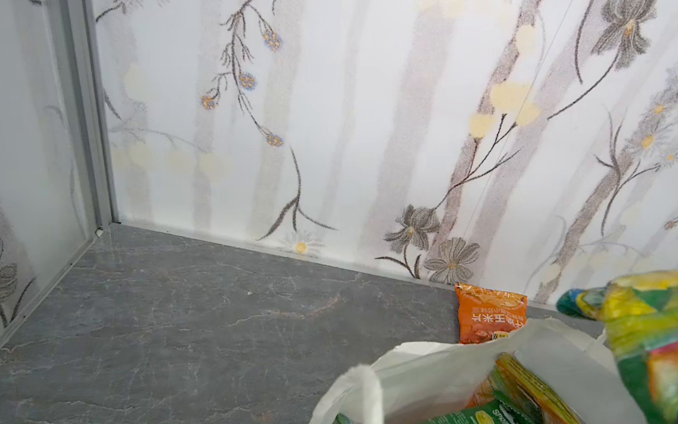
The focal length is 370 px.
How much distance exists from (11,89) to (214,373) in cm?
36.1

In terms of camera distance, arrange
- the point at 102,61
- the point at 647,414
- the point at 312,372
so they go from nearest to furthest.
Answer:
1. the point at 647,414
2. the point at 312,372
3. the point at 102,61

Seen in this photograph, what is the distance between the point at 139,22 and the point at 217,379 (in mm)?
426

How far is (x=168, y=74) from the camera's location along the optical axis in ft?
1.781

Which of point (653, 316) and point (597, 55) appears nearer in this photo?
point (653, 316)

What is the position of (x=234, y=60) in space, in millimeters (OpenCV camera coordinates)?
(-137, -188, 535)

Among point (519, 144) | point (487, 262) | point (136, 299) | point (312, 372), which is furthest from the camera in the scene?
point (487, 262)

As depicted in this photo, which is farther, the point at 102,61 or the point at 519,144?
the point at 519,144

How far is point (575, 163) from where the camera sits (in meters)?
0.602

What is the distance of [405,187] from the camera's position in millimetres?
624

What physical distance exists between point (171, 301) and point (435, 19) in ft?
1.631

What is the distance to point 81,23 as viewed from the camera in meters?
0.490

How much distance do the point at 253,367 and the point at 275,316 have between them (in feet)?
0.276

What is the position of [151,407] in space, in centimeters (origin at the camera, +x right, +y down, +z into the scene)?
(-19.6, 19.3, 39.0)

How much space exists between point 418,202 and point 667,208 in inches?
18.18

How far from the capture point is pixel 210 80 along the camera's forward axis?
1.796 ft

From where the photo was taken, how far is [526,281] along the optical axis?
708 mm

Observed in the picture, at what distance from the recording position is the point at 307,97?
1.831 feet

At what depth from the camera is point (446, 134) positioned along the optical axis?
0.582 metres

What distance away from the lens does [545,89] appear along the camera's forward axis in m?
0.548

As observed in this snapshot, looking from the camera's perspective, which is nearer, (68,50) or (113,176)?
(68,50)

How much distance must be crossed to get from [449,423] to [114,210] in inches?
23.82

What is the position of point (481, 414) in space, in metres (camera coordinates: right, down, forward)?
(0.096, 0.128, 0.231)
